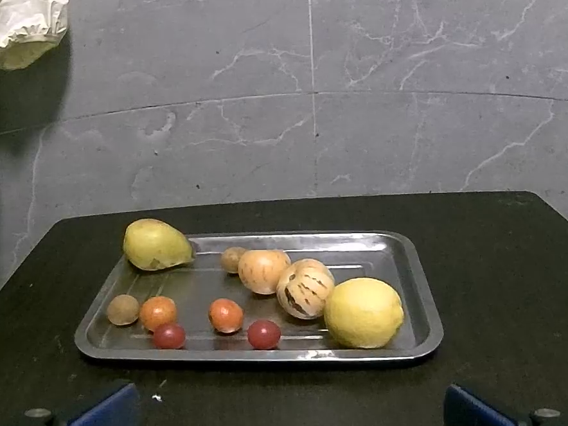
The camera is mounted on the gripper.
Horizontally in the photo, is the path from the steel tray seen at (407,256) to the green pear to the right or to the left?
Left.
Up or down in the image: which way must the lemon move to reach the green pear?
Up.
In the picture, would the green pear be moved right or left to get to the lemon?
Right.
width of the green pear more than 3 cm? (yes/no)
Yes.
